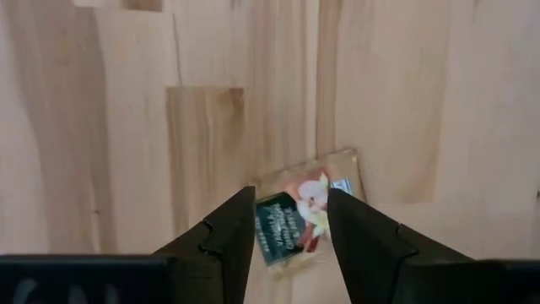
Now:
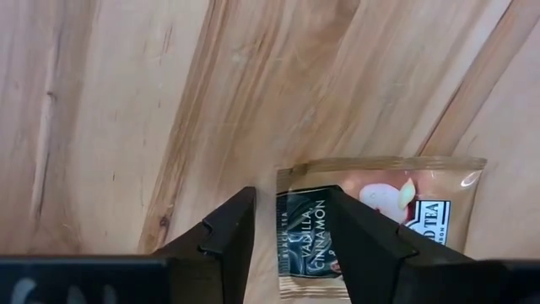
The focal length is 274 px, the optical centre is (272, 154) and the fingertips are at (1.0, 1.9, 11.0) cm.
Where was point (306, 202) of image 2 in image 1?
[267, 208]
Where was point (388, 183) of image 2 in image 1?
[311, 179]
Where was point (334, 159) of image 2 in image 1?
[272, 173]
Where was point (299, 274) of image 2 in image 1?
[280, 258]
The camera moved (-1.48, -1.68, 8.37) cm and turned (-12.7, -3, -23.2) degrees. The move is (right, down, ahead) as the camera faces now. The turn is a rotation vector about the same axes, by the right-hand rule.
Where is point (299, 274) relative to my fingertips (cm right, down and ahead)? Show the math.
In image 1: (280, 258)
Lens distortion: small
With the camera's turn undone = (280, 258) rotated by (12.7, 3, 23.2) degrees = (266, 192)
Parallax in y = 192 − 274 = -82 px
Pixels from centre = 192 − 154 = 38 px
Depth = (focal length × move down − pixels from centre × move ahead) / parallax = (274 × (-1.68) − 38 × 8.37) / (-82) = (-460.32 − 318.06) / (-82) = -778.38 / (-82) = 9.5 cm
Right of the camera = (x − centre x) × depth / focal length = (299 − 272) × 9.5 / 274 = 0.9 cm
Down from the camera = (y − centre y) × depth / focal length = (274 − 154) × 9.5 / 274 = 4.2 cm
From the fingertips = (right, down, depth) − fingertips = (0.9, 4.2, 9.5) − (1.0, 1.9, 11.0) = (-0.1, 2.3, -1.5) cm
Between the fingers? maybe
